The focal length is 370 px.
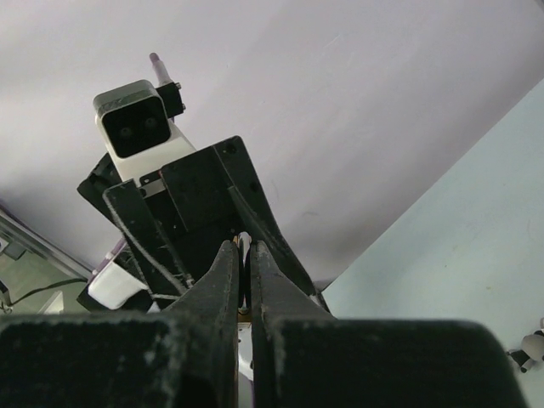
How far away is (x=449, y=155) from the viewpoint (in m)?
0.803

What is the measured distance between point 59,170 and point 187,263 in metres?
0.596

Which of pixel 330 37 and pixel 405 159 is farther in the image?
pixel 405 159

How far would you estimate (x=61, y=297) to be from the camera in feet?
2.239

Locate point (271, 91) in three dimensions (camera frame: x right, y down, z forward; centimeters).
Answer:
(-0.2, -21.9, 71.4)

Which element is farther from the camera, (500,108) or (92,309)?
(500,108)

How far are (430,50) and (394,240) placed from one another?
37.8 cm

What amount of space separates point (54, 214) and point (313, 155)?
1.804 ft

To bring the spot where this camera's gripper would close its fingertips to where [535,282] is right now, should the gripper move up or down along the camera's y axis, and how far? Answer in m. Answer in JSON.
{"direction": "down", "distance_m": 0.077}

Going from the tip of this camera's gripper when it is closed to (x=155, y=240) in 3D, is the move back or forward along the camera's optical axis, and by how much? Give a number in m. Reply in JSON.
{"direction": "forward", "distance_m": 0.069}

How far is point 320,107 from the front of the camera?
2.417ft

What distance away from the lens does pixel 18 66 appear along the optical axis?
2.076 feet

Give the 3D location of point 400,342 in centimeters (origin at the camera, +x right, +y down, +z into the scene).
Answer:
(1.2, 1.3, 3.4)

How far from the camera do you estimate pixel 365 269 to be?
0.731 meters

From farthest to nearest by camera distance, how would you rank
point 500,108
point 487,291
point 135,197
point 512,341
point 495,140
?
point 500,108, point 495,140, point 487,291, point 512,341, point 135,197

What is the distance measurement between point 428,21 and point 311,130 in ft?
0.977

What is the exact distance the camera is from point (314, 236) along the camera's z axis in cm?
82.2

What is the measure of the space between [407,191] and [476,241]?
26.2cm

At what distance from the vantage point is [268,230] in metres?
0.217

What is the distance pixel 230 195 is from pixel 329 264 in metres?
0.646

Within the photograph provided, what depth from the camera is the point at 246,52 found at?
685 millimetres

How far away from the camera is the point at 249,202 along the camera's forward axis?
23.4 cm

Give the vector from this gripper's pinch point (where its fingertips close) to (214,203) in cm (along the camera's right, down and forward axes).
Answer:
(-2.9, -1.8, 10.2)

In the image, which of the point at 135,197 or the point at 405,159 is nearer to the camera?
the point at 135,197

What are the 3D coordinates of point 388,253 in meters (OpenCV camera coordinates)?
(0.219, 0.094, 0.706)

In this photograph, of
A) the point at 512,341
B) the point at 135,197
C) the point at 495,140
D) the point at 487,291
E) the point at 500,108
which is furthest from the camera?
the point at 500,108

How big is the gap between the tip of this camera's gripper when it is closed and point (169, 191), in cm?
11.5
